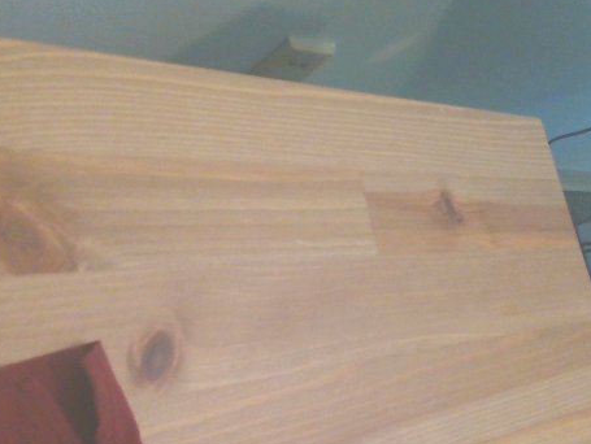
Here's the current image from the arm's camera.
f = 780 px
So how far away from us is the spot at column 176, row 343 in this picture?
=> 29.7 cm
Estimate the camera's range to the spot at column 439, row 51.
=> 113.3 cm
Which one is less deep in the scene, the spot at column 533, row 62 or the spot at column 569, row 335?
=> the spot at column 569, row 335
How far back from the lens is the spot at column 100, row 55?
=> 31.8 cm
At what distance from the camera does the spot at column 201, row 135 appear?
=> 33.8 cm
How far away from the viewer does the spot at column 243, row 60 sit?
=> 102.1 cm
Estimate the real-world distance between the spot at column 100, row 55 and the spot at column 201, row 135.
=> 5.2 cm
